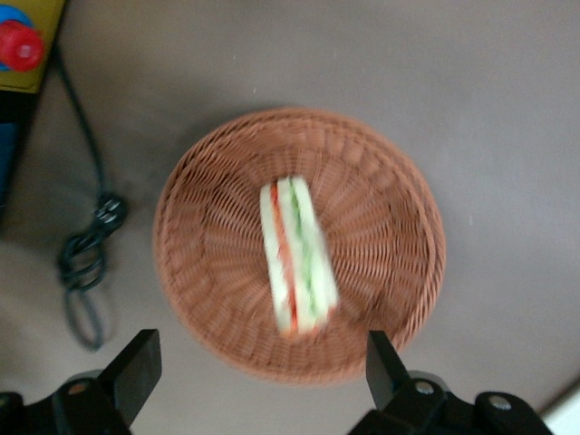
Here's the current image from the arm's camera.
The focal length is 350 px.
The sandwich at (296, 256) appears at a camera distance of 311 millimetres.
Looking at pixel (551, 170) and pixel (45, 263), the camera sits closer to pixel (551, 170).
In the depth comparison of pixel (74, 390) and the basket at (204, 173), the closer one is pixel (74, 390).
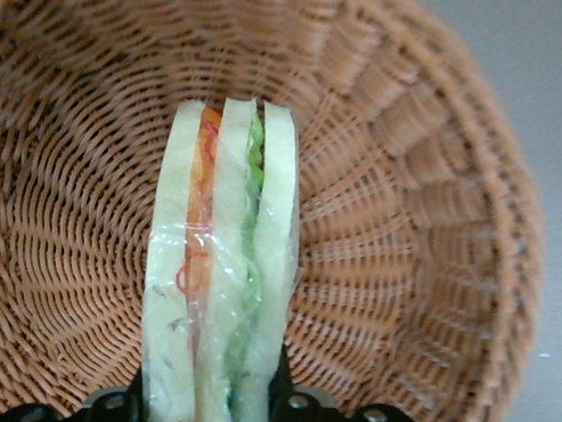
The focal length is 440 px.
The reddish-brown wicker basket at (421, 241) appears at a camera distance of 215 millimetres.
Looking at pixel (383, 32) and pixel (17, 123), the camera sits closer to pixel (383, 32).
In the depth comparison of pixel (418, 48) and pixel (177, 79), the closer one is pixel (418, 48).
